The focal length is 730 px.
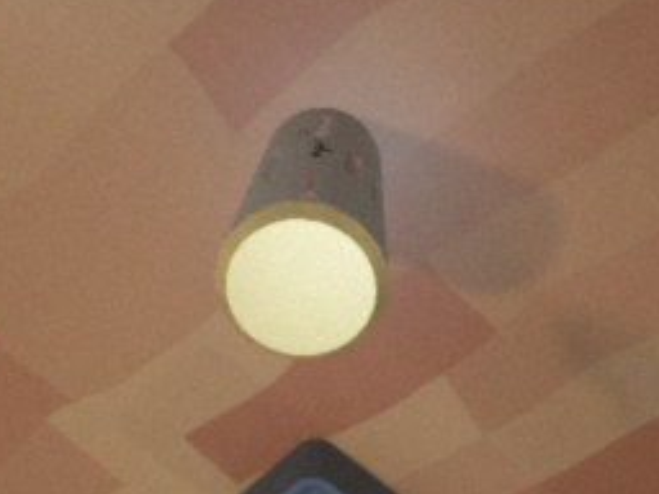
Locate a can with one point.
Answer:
(310, 240)

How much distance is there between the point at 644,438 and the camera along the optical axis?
1.290 ft

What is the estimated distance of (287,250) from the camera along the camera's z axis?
0.214 meters

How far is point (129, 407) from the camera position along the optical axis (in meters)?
0.400

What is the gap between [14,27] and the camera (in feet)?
1.070

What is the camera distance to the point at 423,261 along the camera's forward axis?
359mm

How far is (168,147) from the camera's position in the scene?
0.343 m

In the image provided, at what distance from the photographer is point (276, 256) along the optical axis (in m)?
0.215

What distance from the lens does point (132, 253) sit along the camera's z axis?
364 mm
